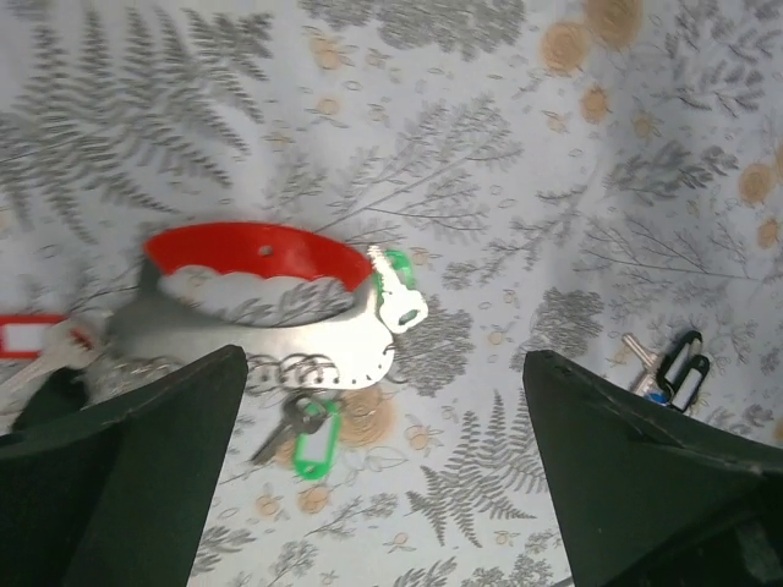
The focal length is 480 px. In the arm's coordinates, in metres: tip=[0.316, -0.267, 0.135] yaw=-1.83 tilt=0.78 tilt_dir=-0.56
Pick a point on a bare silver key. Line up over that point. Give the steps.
Bare silver key: pixel (297, 422)
Where the gripper would land: (324, 303)
Offset right in the picture ≈ -0.017 m
Offset up in the picture ≈ -0.070 m
Picture right, in the arm's axes = (cos(yaw), sin(yaw)) = (cos(-1.83), sin(-1.83)) = (-0.256, -0.967)
Picture up, in the arm's axes = (-sin(yaw), cos(yaw)) = (0.967, -0.256)
Move = offset right × picture right + offset up × picture up = -0.017 × (-0.256, -0.967) + (-0.070) × (0.967, -0.256) = (-0.063, 0.034) m
Target = tip + move = (0.316, -0.267) + (-0.063, 0.034) = (0.253, -0.233) m
Distance to move = √((-0.063)² + 0.034²) = 0.072 m
Lined up to begin with (within 0.02 m)? 0.072 ≥ 0.02, so no
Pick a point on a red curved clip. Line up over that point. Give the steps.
Red curved clip: pixel (267, 251)
Where the gripper would land: (324, 303)
Offset right in the picture ≈ -0.030 m
Offset up in the picture ≈ 0.029 m
Picture right, in the arm's axes = (cos(yaw), sin(yaw)) = (cos(-1.83), sin(-1.83)) = (-0.256, -0.967)
Picture up, in the arm's axes = (-sin(yaw), cos(yaw)) = (0.967, -0.256)
Move = offset right × picture right + offset up × picture up = -0.030 × (-0.256, -0.967) + 0.029 × (0.967, -0.256) = (0.036, 0.022) m
Target = tip + move = (0.316, -0.267) + (0.036, 0.022) = (0.352, -0.245) m
Distance to move = √(0.036² + 0.022²) = 0.042 m
Lined up to begin with (within 0.02 m)? 0.042 ≥ 0.02, so no
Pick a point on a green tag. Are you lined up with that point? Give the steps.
Green tag: pixel (313, 455)
Where the gripper would land: (324, 303)
Offset right in the picture ≈ -0.008 m
Offset up in the picture ≈ -0.091 m
Picture right, in the arm's axes = (cos(yaw), sin(yaw)) = (cos(-1.83), sin(-1.83)) = (-0.256, -0.967)
Picture up, in the arm's axes = (-sin(yaw), cos(yaw)) = (0.967, -0.256)
Move = offset right × picture right + offset up × picture up = -0.008 × (-0.256, -0.967) + (-0.091) × (0.967, -0.256) = (-0.086, 0.031) m
Target = tip + move = (0.316, -0.267) + (-0.086, 0.031) = (0.230, -0.236) m
Distance to move = √((-0.086)² + 0.031²) = 0.091 m
Lined up (within 0.02 m)? 0.091 ≥ 0.02, so no
